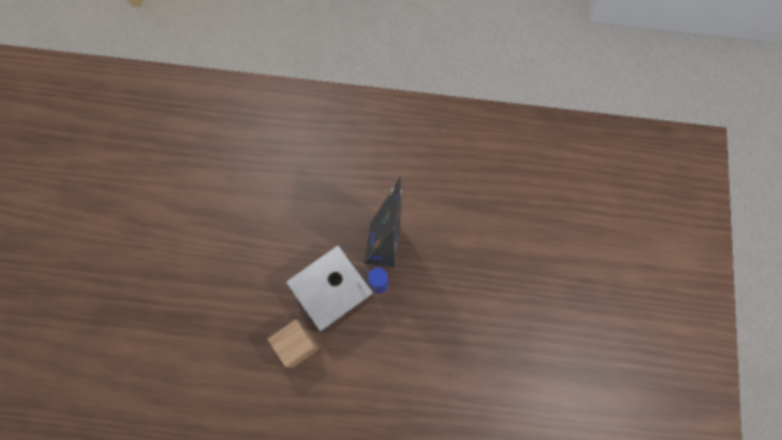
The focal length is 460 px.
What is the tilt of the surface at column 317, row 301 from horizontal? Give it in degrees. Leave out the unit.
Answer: 0
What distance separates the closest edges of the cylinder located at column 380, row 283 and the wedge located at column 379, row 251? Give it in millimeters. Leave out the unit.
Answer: 15
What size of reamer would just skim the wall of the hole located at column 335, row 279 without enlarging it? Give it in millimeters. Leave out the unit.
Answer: 20
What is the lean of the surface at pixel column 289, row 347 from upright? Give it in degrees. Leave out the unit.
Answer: 90
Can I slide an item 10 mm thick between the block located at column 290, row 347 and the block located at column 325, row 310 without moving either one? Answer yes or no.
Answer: Yes
